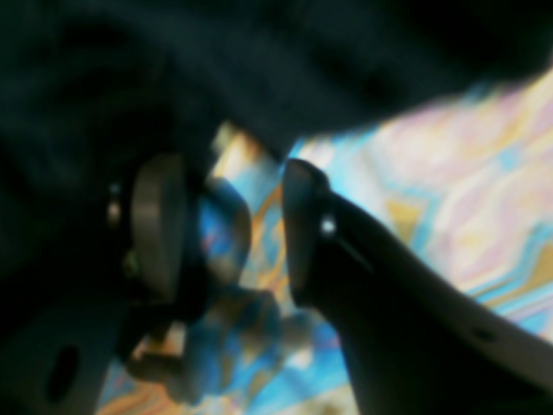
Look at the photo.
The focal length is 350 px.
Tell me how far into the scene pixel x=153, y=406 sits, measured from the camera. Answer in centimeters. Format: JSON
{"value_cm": 14.0}

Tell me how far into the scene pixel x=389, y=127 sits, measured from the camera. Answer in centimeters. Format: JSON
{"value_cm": 11.8}

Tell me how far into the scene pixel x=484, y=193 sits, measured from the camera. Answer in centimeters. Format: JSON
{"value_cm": 12.2}

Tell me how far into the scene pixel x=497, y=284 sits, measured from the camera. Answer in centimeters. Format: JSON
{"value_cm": 12.3}

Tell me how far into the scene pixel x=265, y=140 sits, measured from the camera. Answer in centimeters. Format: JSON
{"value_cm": 12.0}

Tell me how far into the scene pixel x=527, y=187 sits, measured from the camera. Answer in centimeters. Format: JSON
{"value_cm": 12.1}

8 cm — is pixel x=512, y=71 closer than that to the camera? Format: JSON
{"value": false}

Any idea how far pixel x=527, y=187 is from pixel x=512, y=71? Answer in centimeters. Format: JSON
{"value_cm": 3.6}

